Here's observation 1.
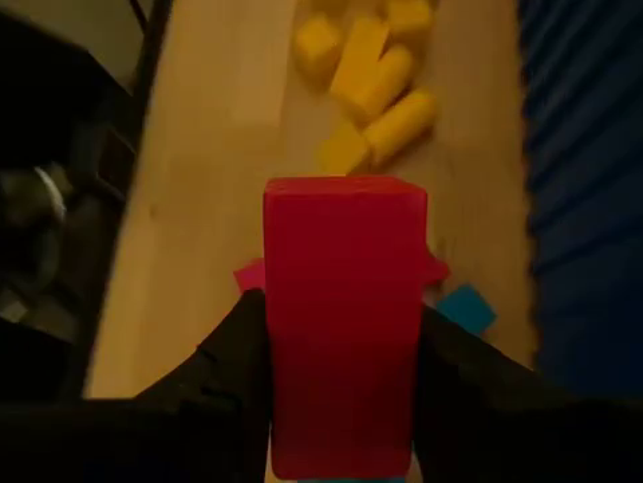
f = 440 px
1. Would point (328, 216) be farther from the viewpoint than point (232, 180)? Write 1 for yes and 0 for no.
0
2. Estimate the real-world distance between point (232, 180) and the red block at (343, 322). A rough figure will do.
The distance is about 294mm.
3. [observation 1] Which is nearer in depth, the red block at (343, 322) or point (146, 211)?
The red block at (343, 322) sits closer.
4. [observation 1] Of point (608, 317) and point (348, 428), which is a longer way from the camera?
point (608, 317)
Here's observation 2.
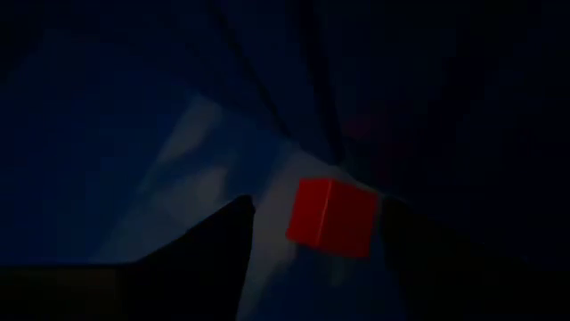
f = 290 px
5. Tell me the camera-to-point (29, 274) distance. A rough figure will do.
37mm, roughly.
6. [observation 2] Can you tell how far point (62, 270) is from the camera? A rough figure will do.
It's 37mm away.
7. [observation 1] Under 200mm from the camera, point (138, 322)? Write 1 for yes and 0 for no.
0
